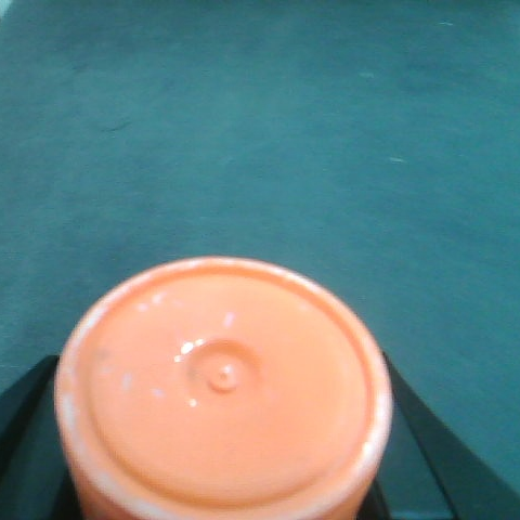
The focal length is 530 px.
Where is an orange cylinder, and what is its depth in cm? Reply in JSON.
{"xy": [222, 389], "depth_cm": 8.2}
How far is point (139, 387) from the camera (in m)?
0.08
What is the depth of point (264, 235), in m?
0.41
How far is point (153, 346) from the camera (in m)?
0.09
